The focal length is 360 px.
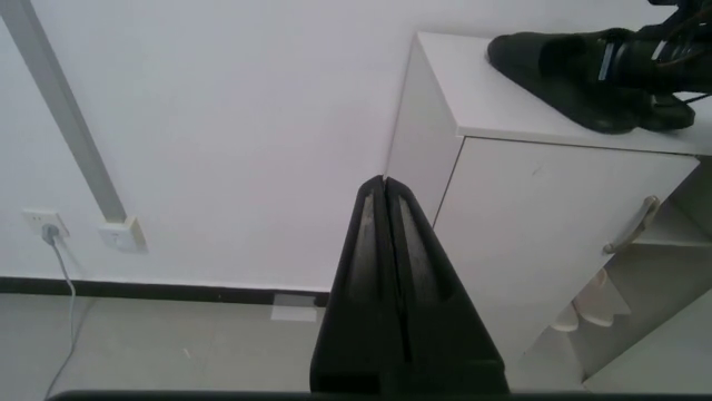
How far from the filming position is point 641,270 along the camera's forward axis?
754 millimetres

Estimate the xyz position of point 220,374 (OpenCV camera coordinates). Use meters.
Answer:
(-0.348, 0.447, 0.952)

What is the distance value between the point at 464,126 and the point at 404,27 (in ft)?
1.05

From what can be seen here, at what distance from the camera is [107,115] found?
673mm

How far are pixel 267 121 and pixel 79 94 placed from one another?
1.101 ft

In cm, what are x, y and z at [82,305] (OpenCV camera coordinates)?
(-76.2, 28.2, 101.3)

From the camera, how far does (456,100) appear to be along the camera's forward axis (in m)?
0.40

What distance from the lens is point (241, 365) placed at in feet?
3.19

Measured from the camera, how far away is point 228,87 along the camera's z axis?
64.6 centimetres

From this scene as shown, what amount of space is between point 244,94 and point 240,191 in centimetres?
23.1

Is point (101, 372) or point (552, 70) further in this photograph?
point (101, 372)

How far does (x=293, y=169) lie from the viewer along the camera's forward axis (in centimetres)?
76.6

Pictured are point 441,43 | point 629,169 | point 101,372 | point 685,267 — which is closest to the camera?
point 629,169

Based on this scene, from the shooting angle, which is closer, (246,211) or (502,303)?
(502,303)

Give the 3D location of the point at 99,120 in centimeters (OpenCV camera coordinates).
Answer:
(-47.9, -16.2, 67.9)

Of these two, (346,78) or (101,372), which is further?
(101,372)

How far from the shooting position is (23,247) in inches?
35.33

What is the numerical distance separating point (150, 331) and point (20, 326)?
0.33m

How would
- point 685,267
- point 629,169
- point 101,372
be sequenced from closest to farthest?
1. point 629,169
2. point 685,267
3. point 101,372

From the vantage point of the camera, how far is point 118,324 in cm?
99.4

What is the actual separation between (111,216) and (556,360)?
1169 millimetres

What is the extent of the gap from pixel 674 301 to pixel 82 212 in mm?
1261

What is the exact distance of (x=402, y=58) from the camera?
24.39 inches
